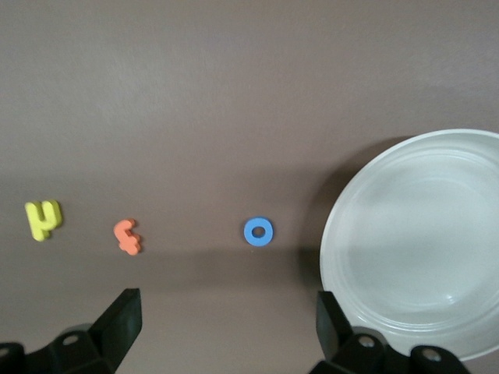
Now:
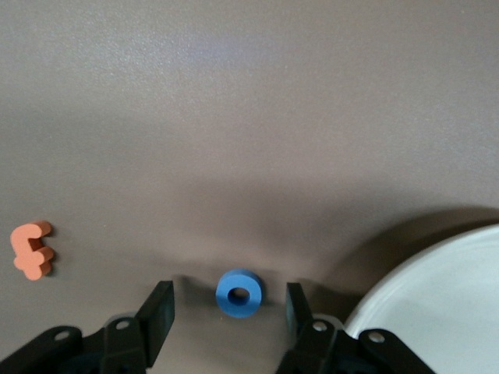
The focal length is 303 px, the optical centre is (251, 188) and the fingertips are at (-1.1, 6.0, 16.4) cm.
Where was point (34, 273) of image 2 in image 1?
[133, 250]
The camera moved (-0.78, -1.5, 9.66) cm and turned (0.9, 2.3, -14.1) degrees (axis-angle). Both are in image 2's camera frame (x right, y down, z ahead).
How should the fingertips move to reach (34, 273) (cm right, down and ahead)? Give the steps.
Match in image 1: (133, 250)
Lens distortion: small
With the camera's turn undone = (133, 250) rotated by (-0.9, -2.3, 14.1) degrees = (106, 223)
Disparity in x = 106 - 34 = 72 px
Pixels from centre = 106 - 251 = -145 px
Depth = (focal length * move right - pixels from centre * move ahead) / disparity = (303 * (-0.78) - (-145) * 9.66) / 72 = (-236.34 - (-1400.7)) / 72 = 1164.36 / 72 = 16.2 cm
Right of the camera ~ -11.8 cm
Down from the camera ~ 4.6 cm
From the fingertips = (right, down, depth) - fingertips = (-11.8, 4.6, 16.2) - (-1.1, 6.0, 16.4) = (-10.7, -1.4, -0.2) cm
Would closing now pinch that exact spot? no
